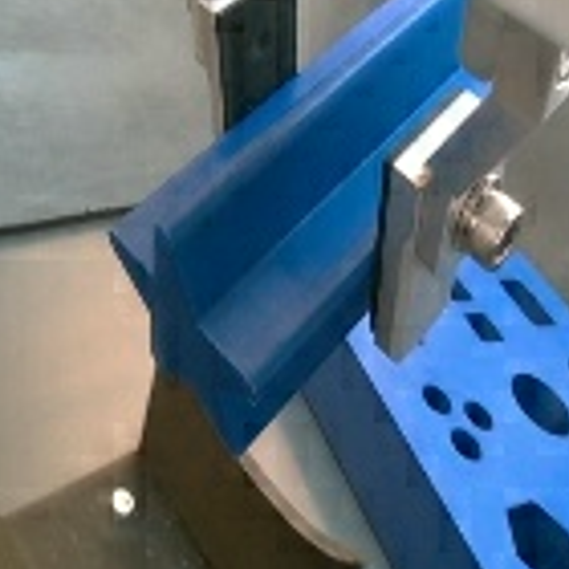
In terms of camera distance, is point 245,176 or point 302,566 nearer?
point 245,176

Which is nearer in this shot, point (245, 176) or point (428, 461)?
point (245, 176)

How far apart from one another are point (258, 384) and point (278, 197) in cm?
3.4

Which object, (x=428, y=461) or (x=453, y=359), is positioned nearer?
(x=428, y=461)

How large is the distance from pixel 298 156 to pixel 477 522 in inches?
8.20

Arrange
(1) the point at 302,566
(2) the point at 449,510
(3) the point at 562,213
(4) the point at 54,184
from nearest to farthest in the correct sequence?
(1) the point at 302,566 < (2) the point at 449,510 < (4) the point at 54,184 < (3) the point at 562,213

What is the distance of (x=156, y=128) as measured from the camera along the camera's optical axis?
474 mm

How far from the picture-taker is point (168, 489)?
0.985 feet

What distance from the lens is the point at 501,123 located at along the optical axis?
110mm

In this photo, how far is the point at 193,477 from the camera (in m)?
0.285

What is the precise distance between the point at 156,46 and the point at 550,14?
445 millimetres

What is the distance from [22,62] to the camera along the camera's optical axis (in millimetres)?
410

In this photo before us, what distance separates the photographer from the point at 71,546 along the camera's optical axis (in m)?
0.266

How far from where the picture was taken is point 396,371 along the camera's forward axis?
0.352 meters

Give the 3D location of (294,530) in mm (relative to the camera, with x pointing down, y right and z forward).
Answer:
(73, 4, 244)

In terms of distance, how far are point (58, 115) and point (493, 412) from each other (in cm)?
30.7

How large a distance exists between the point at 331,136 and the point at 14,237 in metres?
0.305

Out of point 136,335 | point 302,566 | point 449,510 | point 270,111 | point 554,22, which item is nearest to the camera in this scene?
point 554,22

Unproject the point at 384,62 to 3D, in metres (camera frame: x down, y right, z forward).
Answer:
(-0.041, 0.025, 0.160)

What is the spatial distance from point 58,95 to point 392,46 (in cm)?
31.9

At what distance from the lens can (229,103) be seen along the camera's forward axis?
0.146 meters

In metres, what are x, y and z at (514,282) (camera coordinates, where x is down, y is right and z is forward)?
(-0.001, 0.177, 0.486)

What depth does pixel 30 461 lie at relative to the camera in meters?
0.295
